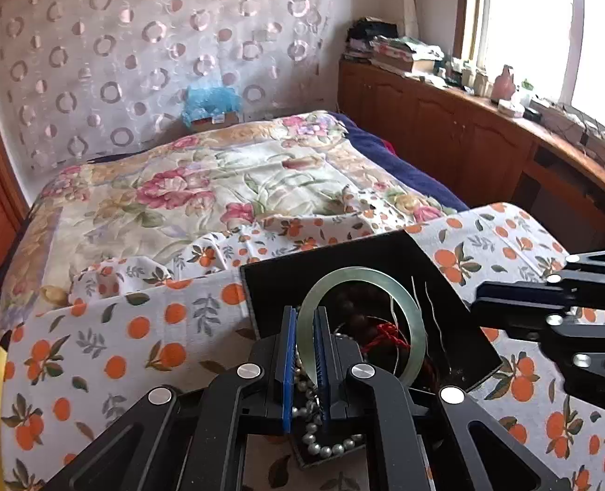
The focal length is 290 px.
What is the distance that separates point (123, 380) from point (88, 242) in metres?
0.703

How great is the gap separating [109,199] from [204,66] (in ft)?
3.871

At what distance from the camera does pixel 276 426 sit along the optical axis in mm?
66

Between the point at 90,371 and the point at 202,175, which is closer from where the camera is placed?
the point at 90,371

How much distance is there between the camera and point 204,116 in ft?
5.143

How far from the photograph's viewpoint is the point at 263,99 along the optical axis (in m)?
1.770

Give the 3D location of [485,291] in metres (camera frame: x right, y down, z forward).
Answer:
(0.100, 0.025, 0.133)

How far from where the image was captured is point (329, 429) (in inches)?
2.63

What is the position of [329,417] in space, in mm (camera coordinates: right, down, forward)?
(7, 46, 67)

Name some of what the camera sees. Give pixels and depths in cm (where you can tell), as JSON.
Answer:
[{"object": "black jewelry box", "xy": [352, 263]}, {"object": "wooden cabinet", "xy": [469, 146], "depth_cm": 116.7}, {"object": "red cord bracelet", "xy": [387, 337]}, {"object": "pale green jade bangle", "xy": [413, 323]}]

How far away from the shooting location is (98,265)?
1.630 feet

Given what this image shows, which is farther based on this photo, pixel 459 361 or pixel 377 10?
pixel 377 10

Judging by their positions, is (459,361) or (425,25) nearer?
(459,361)

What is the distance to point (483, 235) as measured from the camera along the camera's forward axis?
0.294 meters

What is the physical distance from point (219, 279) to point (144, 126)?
5.891 ft

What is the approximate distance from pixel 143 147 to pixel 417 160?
1.735 metres

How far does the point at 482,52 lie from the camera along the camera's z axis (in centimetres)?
127.6

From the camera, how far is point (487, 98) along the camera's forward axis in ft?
3.837
